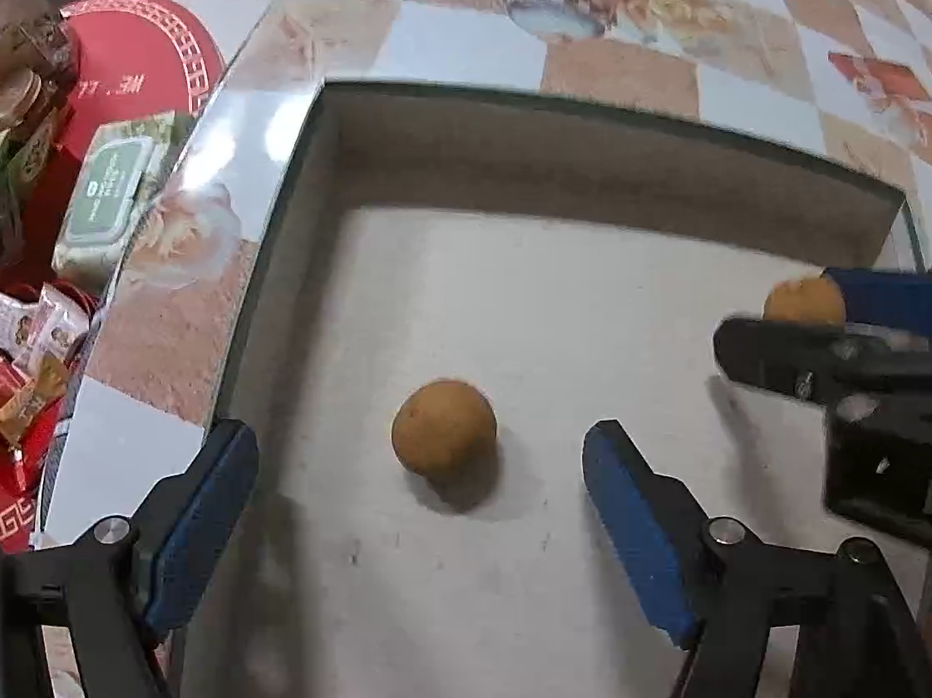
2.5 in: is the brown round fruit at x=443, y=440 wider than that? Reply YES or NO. NO.
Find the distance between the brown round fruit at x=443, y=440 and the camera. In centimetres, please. 11.4 cm.
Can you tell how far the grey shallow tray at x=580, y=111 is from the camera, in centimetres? 13.8 cm.
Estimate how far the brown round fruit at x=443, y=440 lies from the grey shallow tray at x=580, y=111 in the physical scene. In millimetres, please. 99 mm.
